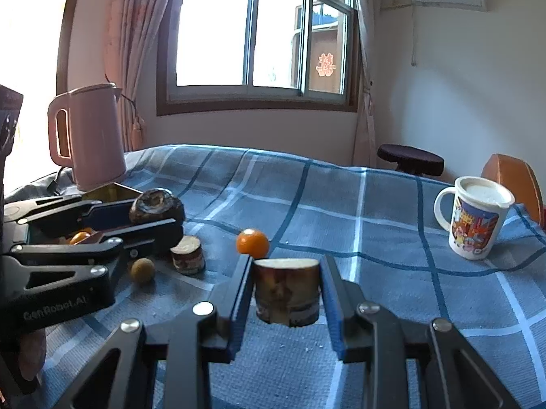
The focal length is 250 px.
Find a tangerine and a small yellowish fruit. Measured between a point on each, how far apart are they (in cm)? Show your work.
Tangerine: at (252, 243), depth ≈ 26.2 cm
Small yellowish fruit: at (142, 269), depth ≈ 20.9 cm
Offset across the image ≈ 10.8 cm
Depth offset = 26.2 - 20.9 = 5.3 cm
Total distance = √(offset across the image² + depth offset²) = √(10.8² + 5.3²) = 12.0 cm
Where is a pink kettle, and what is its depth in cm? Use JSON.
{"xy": [89, 135], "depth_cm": 38.8}
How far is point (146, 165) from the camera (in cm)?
51.2
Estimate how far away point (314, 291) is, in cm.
10.8
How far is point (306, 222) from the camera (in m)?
0.356
